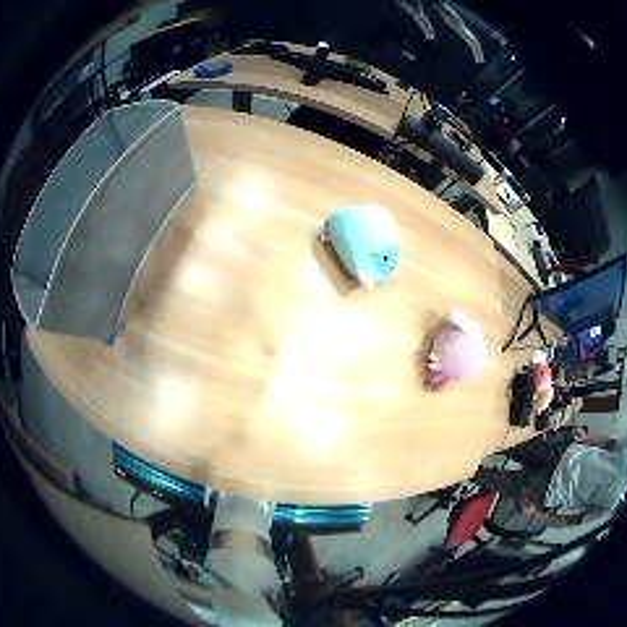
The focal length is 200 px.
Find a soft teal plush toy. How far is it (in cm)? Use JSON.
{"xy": [364, 233], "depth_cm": 26.9}
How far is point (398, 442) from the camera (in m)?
0.28
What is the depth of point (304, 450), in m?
0.24
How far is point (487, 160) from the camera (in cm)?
89.9
